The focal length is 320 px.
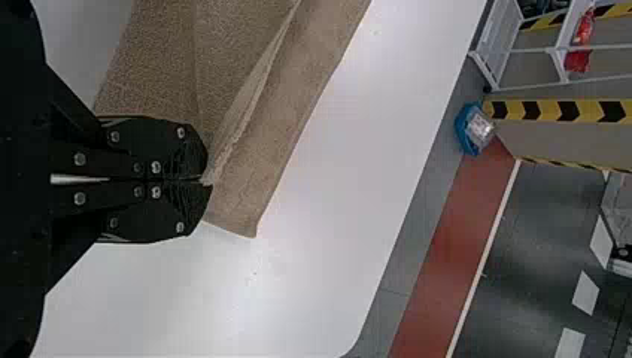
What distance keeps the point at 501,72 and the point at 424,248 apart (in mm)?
1266

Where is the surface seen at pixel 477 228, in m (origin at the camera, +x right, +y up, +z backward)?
(1.217, -0.398, -2.499)

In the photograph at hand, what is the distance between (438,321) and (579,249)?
377.3 cm

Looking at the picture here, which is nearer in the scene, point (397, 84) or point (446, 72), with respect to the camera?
point (397, 84)

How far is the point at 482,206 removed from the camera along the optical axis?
248.4 centimetres

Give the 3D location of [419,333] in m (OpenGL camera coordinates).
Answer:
(0.681, -1.074, -2.219)

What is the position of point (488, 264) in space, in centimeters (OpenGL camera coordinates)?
(143.9, -75.0, -276.7)

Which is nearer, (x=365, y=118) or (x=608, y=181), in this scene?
(x=365, y=118)

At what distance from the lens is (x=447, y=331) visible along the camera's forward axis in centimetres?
249.4

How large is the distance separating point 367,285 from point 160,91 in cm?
36.1

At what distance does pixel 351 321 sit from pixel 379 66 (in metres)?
0.349

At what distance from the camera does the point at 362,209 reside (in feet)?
1.418

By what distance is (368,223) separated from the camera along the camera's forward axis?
0.444 m

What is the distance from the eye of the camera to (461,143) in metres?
2.109

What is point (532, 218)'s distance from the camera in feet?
10.713

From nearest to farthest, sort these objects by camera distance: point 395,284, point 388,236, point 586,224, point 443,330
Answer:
1. point 388,236
2. point 395,284
3. point 443,330
4. point 586,224

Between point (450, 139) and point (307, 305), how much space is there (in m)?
1.888

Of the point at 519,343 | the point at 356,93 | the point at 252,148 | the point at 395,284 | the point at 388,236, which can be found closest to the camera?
the point at 252,148

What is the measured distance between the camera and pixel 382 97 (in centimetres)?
41.9

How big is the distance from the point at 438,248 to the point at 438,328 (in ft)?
2.252

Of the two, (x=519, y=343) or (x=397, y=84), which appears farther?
(x=519, y=343)

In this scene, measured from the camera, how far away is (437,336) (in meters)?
2.396

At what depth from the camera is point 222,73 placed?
11.28 inches
